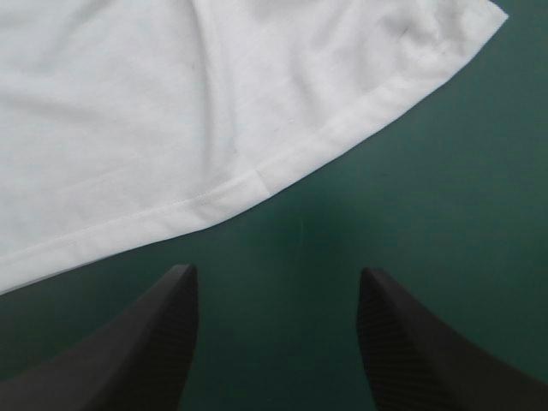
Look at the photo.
### For the log: distance between the spot at 187,27 and the spot at 111,53 in millimetres?
48 mm.

### distance from the spot at 163,378 to the spot at 81,288 in millimetres?
199 mm.

### distance from the spot at 139,255 to the spot at 511,225 in millimetres?
220 mm.

